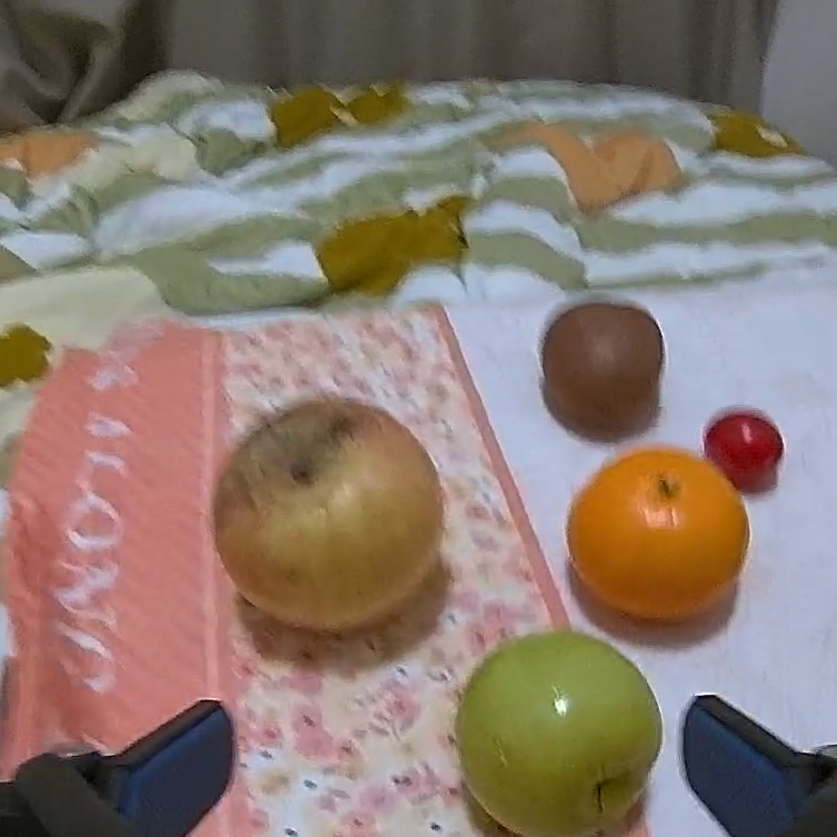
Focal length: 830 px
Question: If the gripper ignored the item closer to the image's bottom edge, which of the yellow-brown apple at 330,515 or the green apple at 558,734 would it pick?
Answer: the yellow-brown apple

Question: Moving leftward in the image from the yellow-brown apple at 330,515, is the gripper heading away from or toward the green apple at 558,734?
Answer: away from

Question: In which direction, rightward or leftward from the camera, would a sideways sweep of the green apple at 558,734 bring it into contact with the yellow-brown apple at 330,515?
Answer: leftward

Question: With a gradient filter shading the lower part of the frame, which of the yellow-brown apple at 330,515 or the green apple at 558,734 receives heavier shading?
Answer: the green apple

